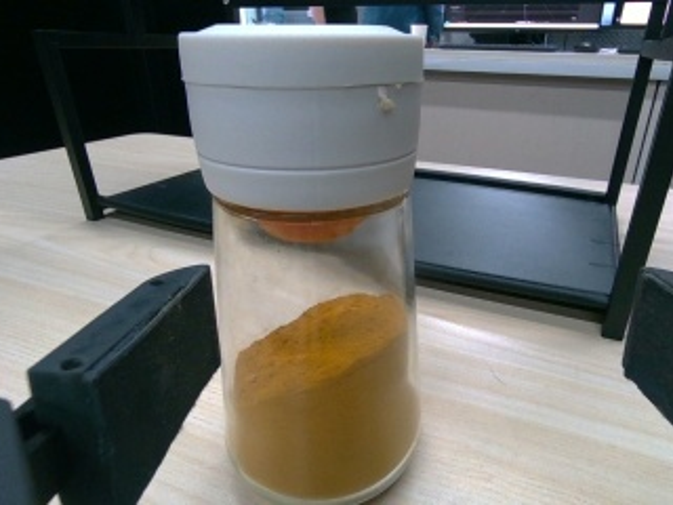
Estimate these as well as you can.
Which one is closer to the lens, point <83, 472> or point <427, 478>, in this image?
Point <83, 472>

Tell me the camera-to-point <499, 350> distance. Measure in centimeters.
~22.9 centimetres

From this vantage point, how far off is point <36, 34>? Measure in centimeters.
~34.2 centimetres

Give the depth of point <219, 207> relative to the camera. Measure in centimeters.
~12.0 centimetres

